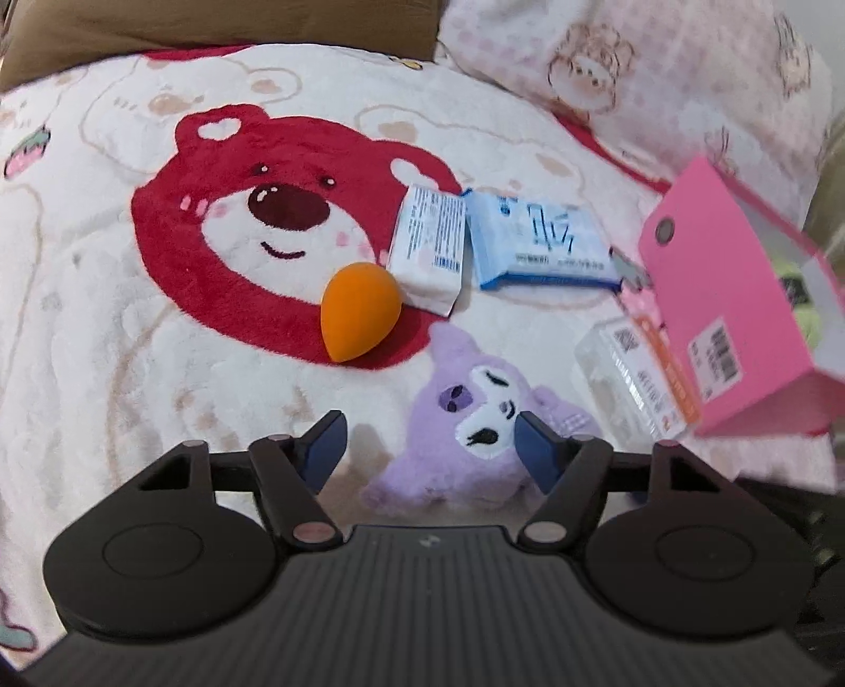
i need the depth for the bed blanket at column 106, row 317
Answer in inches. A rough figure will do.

6 in

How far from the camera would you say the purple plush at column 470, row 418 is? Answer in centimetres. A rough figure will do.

16 cm

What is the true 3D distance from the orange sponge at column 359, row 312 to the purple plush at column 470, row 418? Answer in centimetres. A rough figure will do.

7 cm

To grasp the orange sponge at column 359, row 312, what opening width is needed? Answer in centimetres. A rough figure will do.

4 cm

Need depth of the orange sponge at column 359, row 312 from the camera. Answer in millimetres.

184 mm

